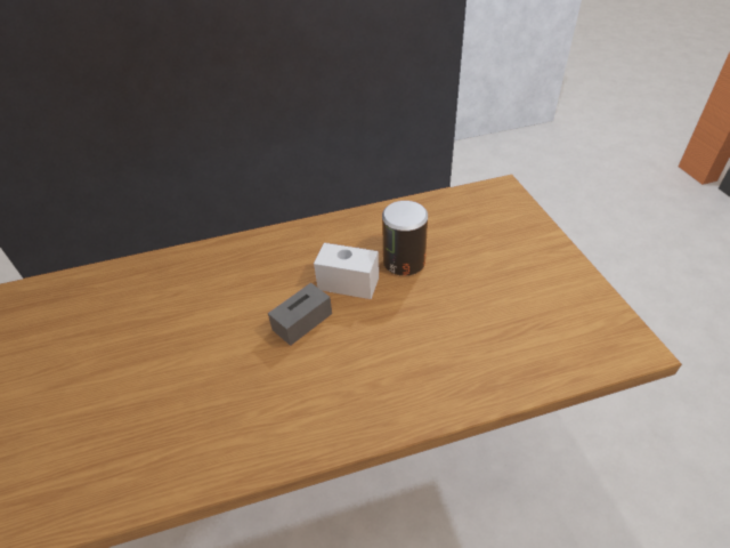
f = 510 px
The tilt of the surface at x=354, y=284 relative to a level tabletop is 90 degrees.
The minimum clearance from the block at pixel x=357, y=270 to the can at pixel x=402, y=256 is 2.0 cm.
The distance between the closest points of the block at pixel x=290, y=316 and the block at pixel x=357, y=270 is 2.3 cm.
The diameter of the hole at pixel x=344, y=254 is 2.5 cm.
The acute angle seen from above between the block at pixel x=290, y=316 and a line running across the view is 45 degrees.
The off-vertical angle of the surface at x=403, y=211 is 90 degrees.
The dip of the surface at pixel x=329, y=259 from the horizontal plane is 2 degrees.
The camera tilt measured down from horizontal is 45 degrees.
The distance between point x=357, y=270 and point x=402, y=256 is 8.3 cm.
